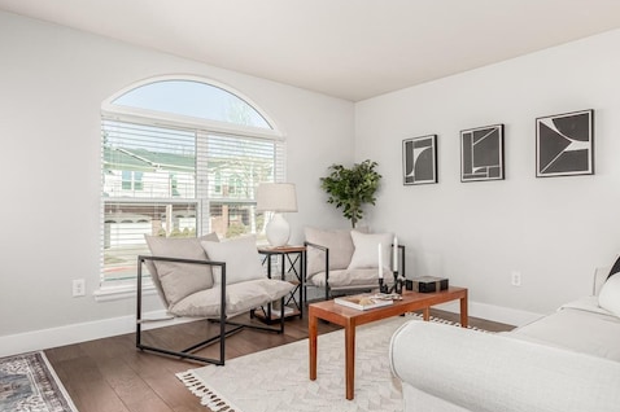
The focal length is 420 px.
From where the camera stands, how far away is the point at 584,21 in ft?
9.60

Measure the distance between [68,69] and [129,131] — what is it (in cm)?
62

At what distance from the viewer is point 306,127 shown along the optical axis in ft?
15.4

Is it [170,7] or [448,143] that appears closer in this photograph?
[170,7]

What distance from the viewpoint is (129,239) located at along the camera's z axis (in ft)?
11.7

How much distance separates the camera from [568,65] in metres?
3.31

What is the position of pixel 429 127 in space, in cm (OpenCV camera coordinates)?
(126, -82, 436)

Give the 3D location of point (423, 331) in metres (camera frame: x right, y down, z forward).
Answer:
(0.31, 0.34, 1.16)

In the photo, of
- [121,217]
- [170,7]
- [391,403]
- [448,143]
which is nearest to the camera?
[391,403]

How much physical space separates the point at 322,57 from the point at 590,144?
2.27 m

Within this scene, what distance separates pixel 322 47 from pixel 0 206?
8.62 ft

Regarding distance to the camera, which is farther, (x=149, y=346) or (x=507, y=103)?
(x=507, y=103)

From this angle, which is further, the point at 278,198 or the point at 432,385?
the point at 278,198

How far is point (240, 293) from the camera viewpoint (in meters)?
2.95

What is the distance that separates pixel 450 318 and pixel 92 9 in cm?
381

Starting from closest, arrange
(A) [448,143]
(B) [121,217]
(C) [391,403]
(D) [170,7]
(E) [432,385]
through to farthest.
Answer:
1. (E) [432,385]
2. (C) [391,403]
3. (D) [170,7]
4. (B) [121,217]
5. (A) [448,143]

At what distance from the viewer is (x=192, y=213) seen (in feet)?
12.9

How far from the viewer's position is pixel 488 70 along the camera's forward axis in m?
3.86

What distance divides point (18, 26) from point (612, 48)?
4318mm

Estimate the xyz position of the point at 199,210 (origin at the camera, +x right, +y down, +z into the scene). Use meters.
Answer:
(-1.03, 0.04, 3.94)

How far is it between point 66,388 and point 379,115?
154 inches

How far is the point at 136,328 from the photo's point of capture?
10.3ft

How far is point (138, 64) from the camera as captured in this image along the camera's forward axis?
352 cm
